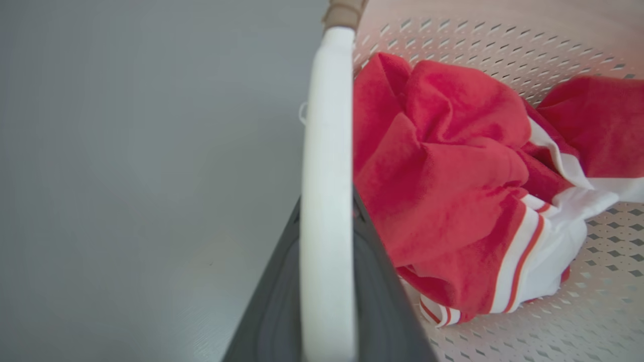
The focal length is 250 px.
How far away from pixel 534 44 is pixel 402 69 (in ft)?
0.38

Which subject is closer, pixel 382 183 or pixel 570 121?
pixel 382 183

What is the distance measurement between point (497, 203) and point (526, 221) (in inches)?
0.93

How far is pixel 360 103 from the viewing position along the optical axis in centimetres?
14.8

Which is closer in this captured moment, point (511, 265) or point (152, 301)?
point (511, 265)

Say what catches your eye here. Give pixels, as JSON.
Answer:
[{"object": "white side handle", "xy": [326, 201]}]

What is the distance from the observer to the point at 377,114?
0.488 ft

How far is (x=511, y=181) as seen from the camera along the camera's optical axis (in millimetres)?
143

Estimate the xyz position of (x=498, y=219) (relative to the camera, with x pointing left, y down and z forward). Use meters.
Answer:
(-0.109, 0.029, 0.146)

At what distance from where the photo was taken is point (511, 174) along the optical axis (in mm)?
138

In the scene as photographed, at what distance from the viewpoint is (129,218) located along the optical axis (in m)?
0.33

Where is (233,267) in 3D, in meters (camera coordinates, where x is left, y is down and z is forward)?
(0.106, 0.116, 0.296)

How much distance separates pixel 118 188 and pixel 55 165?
93mm

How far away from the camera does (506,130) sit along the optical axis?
14.1 centimetres

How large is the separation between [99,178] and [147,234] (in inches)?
4.08

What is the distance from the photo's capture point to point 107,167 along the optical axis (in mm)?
336

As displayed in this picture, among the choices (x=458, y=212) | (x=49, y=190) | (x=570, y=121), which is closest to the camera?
(x=458, y=212)

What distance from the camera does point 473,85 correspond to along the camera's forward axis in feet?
0.47
